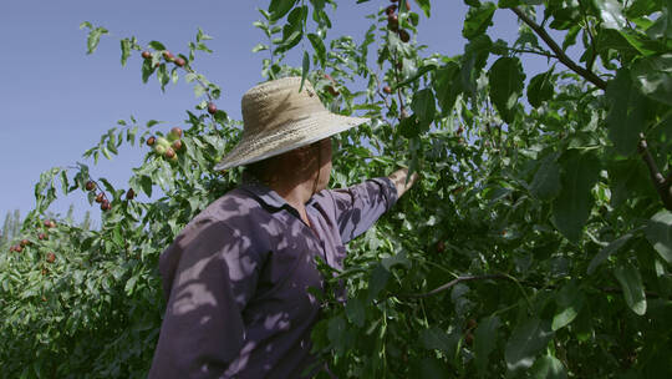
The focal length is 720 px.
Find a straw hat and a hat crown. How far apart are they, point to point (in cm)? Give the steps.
Straw hat: at (283, 121), depth ≈ 173.2 cm
Hat crown: at (278, 105), depth ≈ 174.4 cm
Offset in the image plane ≈ 4.2 cm
Depth offset = 174.4 - 173.2 = 1.2 cm
Straight-line distance = √(offset in the image plane² + depth offset²) = √(4.2² + 1.2²) = 4.4 cm
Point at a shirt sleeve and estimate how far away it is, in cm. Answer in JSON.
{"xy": [362, 206], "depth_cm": 195.2}
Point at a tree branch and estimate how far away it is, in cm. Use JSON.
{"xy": [456, 282], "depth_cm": 112.1}
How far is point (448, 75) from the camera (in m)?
1.089
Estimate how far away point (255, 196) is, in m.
1.623
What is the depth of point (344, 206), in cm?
192.4
